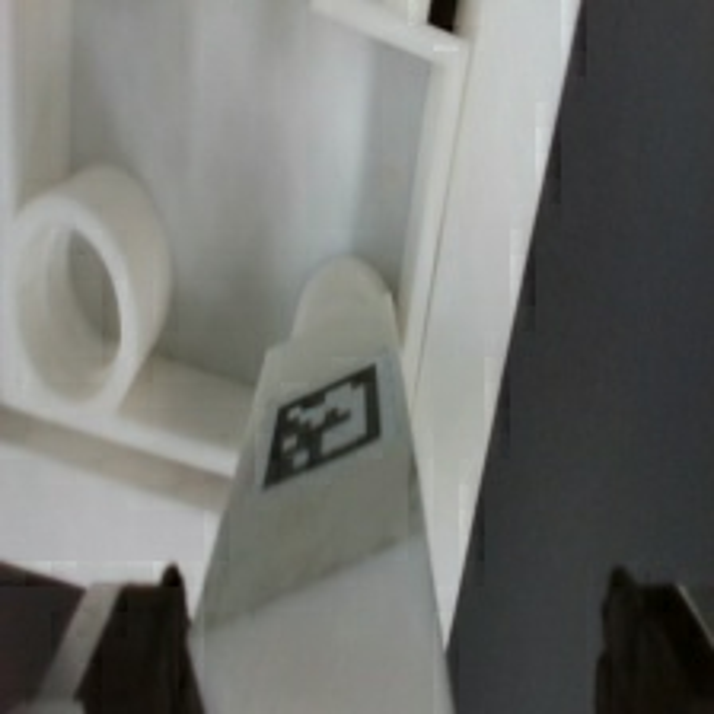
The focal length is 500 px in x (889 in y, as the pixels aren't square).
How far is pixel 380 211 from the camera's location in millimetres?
148

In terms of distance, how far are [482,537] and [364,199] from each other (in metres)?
0.077

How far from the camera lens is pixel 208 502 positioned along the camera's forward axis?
0.138 m

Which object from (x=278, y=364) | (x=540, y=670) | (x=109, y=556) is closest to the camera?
(x=278, y=364)

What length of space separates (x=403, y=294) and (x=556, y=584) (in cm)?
8.5

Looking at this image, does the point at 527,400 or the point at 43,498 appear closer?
the point at 43,498

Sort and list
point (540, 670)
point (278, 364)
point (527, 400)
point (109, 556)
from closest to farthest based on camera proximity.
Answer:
point (278, 364) → point (109, 556) → point (527, 400) → point (540, 670)

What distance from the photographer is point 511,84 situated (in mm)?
115

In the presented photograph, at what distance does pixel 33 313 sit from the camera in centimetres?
13.3

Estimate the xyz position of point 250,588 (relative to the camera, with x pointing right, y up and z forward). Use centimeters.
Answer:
(-1.6, -1.9, 7.0)

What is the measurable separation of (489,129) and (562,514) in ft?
0.291

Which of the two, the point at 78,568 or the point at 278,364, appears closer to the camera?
the point at 278,364

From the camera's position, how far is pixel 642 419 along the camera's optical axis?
163 millimetres

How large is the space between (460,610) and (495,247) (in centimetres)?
8.6

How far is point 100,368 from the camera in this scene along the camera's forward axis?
0.462ft

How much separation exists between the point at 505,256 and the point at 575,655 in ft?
0.342

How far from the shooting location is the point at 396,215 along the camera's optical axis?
14.8 centimetres

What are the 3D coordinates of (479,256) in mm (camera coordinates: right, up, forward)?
(29, 13, 123)

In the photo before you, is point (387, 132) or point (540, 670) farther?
point (540, 670)

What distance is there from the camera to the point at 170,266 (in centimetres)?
15.0

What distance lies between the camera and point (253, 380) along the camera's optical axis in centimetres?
15.7

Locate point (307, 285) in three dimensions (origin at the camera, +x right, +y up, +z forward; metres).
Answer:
(-0.016, 0.011, 0.150)

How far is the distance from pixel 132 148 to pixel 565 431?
0.141 meters
